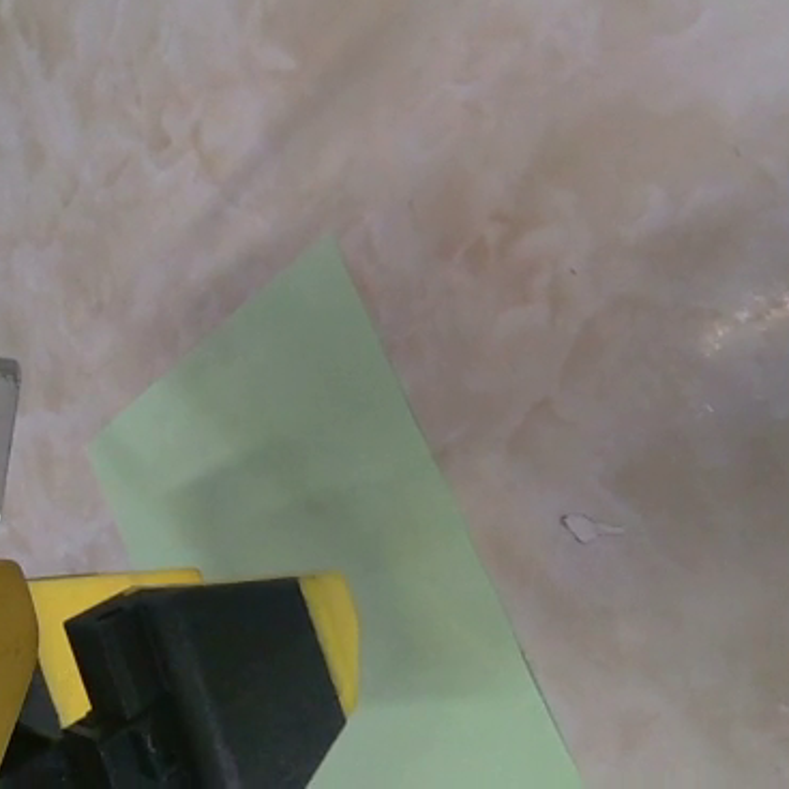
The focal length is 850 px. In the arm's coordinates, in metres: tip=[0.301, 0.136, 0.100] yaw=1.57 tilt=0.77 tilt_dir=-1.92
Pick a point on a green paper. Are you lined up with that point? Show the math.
Green paper: pixel (275, 457)
Spot straight below the gripper: (770, 396)
Gap right in the image ≈ -0.154 m
Gap up in the image ≈ -0.056 m
Image right, in the arm's axes = (cos(yaw), sin(yaw)) = (cos(1.57), sin(1.57)) = (0.001, 1.000)
Image up, in the arm's axes = (-sin(yaw), cos(yaw)) = (-1.000, 0.001)
Move = gap right * image right + gap up * image up = -0.154 * (0.001, 1.000) + (-0.056) * (-1.000, 0.001) = (0.056, -0.154) m
New position = tip + move = (0.301, 0.136) + (0.056, -0.154) = (0.357, -0.018) m
Distance to move = sqrt(0.056^2 + (-0.154)^2) = 0.164 m
Lined up (within 0.02 m)? 0.164 >= 0.02, so no
